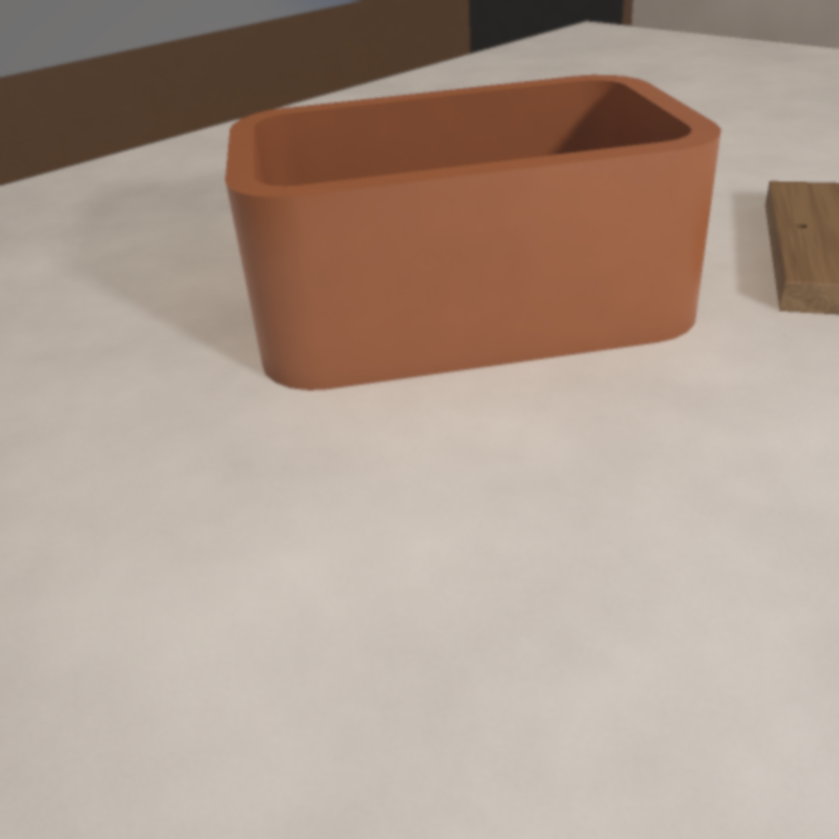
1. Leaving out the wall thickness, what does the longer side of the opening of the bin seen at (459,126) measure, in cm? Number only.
13.0
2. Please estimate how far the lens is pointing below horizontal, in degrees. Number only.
35
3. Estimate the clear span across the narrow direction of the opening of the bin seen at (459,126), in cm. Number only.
7.7
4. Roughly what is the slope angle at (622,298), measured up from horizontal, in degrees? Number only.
90
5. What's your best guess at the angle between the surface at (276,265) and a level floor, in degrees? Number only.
90
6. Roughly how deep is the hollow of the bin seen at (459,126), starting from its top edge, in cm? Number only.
5.4
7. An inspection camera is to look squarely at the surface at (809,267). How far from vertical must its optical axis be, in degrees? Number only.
0
